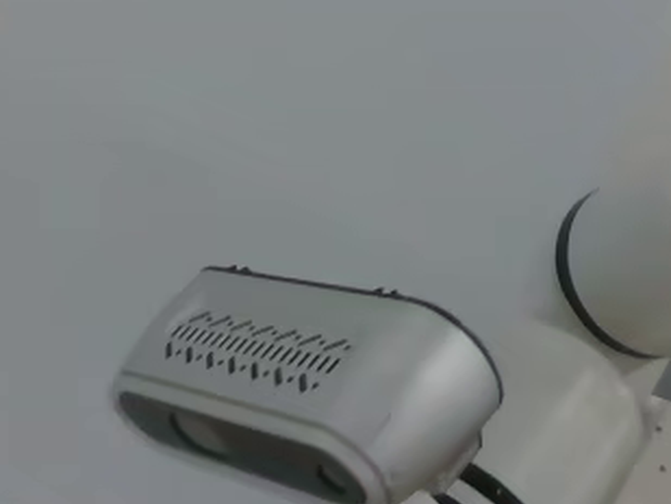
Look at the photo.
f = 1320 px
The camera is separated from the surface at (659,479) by 165 cm.
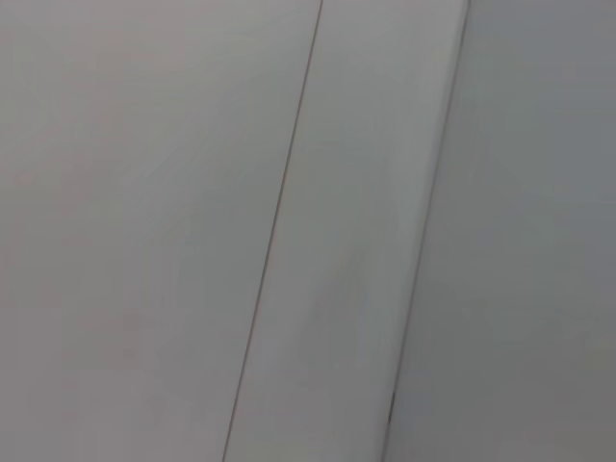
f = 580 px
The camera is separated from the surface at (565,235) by 78 cm.
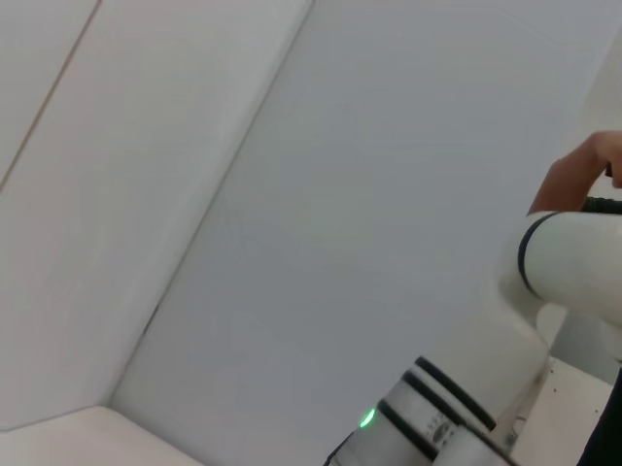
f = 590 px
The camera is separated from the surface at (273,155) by 80 cm.
